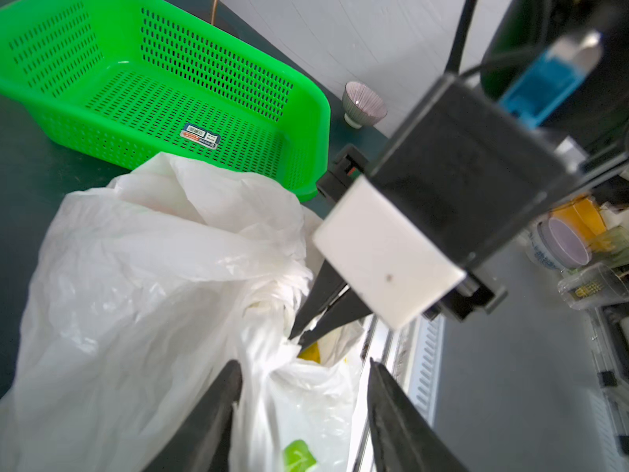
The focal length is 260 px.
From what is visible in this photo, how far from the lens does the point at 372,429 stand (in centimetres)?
9.2

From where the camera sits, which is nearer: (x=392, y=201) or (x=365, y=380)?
(x=392, y=201)

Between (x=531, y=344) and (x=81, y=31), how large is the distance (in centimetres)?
84.8

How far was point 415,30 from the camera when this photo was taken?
0.56m

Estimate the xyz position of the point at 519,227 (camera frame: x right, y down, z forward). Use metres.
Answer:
(0.051, -0.002, 0.068)

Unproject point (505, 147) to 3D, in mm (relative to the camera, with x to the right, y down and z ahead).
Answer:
(44, -19, 62)

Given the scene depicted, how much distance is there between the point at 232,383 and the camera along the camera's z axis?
0.276 feet

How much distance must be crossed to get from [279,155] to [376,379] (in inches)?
16.46

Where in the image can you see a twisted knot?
(278, 294)

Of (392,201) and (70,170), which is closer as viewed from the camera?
(392,201)

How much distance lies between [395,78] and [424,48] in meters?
0.08

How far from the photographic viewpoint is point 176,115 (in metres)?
0.40

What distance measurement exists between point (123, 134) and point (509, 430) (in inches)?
23.48

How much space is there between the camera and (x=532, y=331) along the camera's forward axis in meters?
0.53

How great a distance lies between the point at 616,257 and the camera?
0.66 metres

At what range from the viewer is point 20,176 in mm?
270

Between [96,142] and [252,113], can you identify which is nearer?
[96,142]

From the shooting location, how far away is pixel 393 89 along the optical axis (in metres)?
0.64
